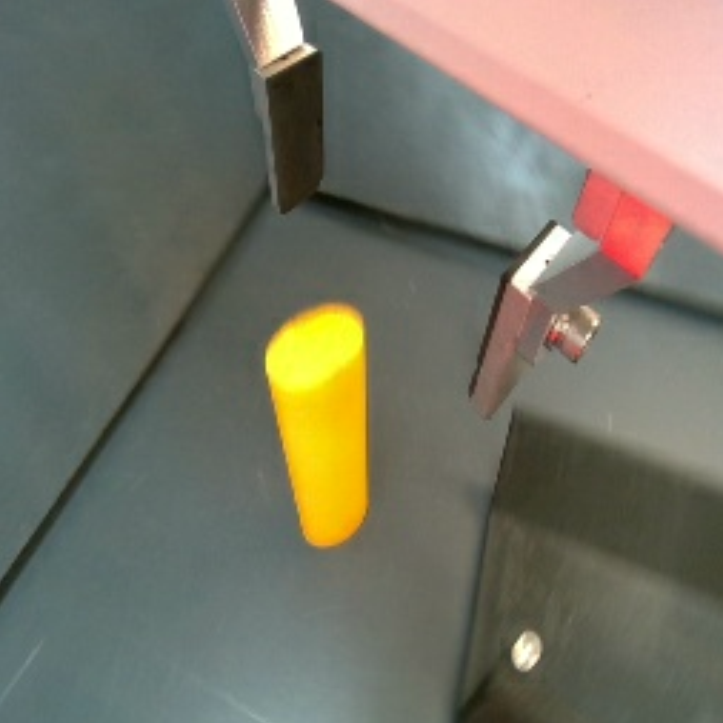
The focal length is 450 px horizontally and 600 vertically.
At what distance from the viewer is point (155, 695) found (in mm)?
189

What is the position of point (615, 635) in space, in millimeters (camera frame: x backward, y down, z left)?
(-192, 89, -110)

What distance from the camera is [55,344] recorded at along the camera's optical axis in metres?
0.233

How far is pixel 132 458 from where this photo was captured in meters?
0.245

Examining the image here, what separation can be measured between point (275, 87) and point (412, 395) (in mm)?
167

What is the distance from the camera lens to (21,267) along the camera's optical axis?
8.92 inches

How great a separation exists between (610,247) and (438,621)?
15.3cm

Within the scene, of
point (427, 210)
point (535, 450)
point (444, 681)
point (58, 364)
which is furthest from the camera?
point (427, 210)

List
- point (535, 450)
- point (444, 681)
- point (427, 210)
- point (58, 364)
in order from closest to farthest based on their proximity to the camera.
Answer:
point (444, 681) < point (535, 450) < point (58, 364) < point (427, 210)

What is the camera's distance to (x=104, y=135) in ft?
0.871

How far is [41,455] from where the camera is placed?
22.2cm

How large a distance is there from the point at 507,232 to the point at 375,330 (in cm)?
10.7

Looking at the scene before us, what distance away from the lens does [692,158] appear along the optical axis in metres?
0.062

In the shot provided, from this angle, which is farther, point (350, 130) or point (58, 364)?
point (350, 130)

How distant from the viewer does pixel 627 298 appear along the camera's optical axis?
0.297 meters

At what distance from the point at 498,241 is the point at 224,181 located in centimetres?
19.8

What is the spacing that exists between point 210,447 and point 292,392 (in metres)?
0.125

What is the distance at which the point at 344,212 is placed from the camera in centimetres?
34.6

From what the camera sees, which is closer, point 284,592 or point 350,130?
point 284,592

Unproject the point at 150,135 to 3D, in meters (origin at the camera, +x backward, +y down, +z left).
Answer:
(-0.286, -0.110, 0.137)

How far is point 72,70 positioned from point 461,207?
0.251m

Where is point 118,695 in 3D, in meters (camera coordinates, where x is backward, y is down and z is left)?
(-0.189, 0.109, 0.105)

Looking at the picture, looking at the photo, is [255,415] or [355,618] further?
[255,415]
